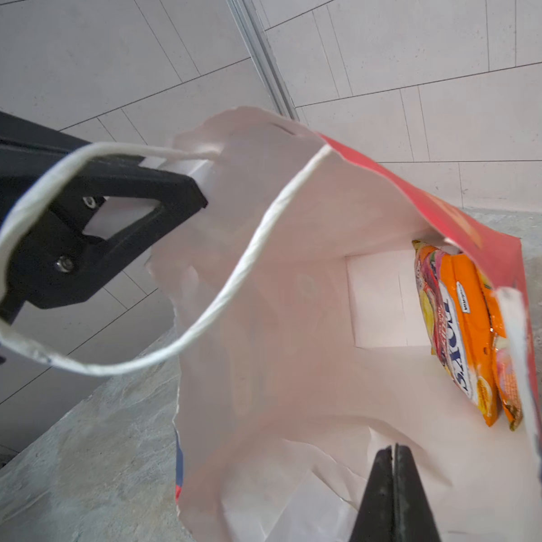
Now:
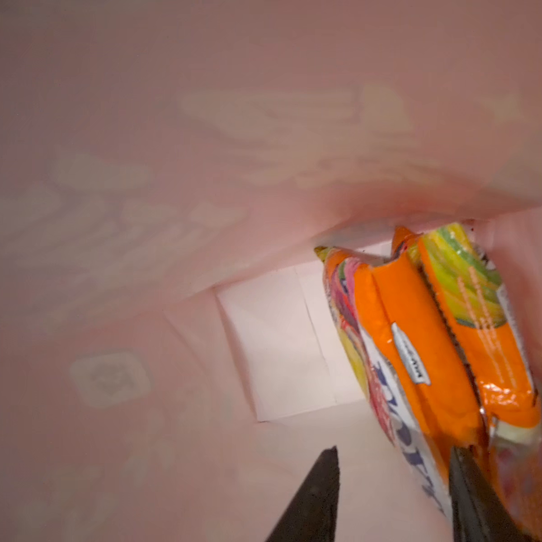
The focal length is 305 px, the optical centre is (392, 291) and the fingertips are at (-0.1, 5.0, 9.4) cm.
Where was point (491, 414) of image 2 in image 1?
[495, 331]
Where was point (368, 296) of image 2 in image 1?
[447, 267]
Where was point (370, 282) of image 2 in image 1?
[450, 260]
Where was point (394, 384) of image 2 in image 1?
[452, 311]
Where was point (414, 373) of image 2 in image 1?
[463, 307]
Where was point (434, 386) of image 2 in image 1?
[471, 314]
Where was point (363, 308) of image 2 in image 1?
[444, 272]
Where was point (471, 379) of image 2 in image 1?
[489, 315]
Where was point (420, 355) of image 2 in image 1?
[467, 298]
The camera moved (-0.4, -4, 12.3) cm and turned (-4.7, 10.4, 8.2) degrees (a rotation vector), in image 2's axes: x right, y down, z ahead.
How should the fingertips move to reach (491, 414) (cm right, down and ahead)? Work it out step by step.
Match in image 1: (495, 331)
Lens distortion: small
With the camera's turn undone = (495, 331) rotated by (4.7, -10.4, -8.2) degrees = (439, 294)
Shift in y = 294 − 414 = -120 px
Pixels from centre = 294 − 291 = 3 px
Depth = (focal length × move down − pixels from centre × move ahead) / shift = (305 × (-4) − 3 × 12.3) / (-120) = (-1220 − 36.9) / (-120) = -1256.9 / (-120) = 10.5 cm
Right of the camera ≈ 3.4 cm
Down from the camera ≈ 4.0 cm
Offset = (right, down, depth) − fingertips = (3.4, 4.0, 10.5) − (-0.1, 5.0, 9.4) = (3.5, -1.0, 1.1) cm
Between the fingers? maybe
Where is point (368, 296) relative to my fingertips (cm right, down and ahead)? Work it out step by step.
Match in image 1: (447, 267)
Lens distortion: small
With the camera's turn undone = (447, 267) rotated by (4.7, -10.4, -8.2) degrees = (386, 239)
Shift in y = 239 − 296 = -57 px
Pixels from centre = 239 − 291 = -52 px
Depth = (focal length × move down − pixels from centre × move ahead) / shift = (305 × (-4) − (-52) × 12.3) / (-57) = (-1220 − (-639.6)) / (-57) = -580.4 / (-57) = 10.2 cm
Right of the camera = (x − centre x) × depth / focal length = (368 − 392) × 10.2 / 305 = -0.8 cm
Down from the camera = (y − centre y) × depth / focal length = (296 − 291) × 10.2 / 305 = 0.2 cm
Offset = (right, down, depth) − fingertips = (-0.8, 0.2, 10.2) − (-0.1, 5.0, 9.4) = (-0.7, -4.8, 0.8) cm
Between the fingers? no
